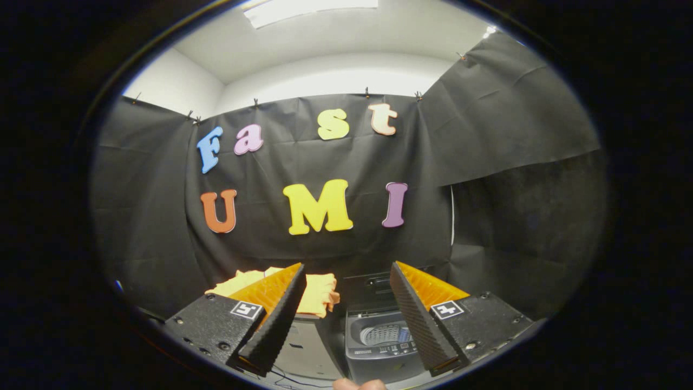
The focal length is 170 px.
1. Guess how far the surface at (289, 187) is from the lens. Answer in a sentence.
The surface at (289, 187) has a depth from the camera of 93.8 centimeters.
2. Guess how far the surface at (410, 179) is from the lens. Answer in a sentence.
The surface at (410, 179) has a depth from the camera of 103.3 centimeters.
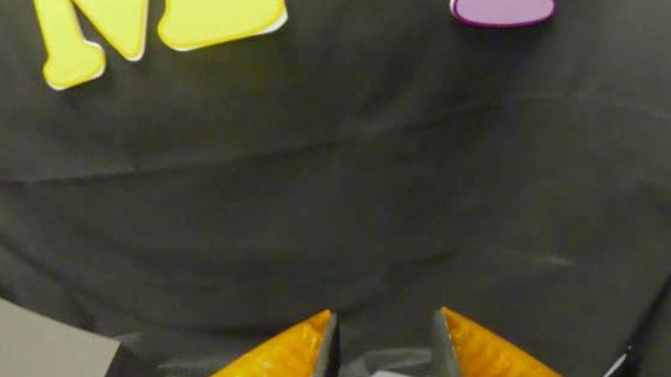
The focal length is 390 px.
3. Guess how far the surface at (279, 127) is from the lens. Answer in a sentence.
The surface at (279, 127) has a depth from the camera of 48.2 centimeters.
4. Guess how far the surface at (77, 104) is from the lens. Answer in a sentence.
The surface at (77, 104) has a depth from the camera of 45.5 centimeters.
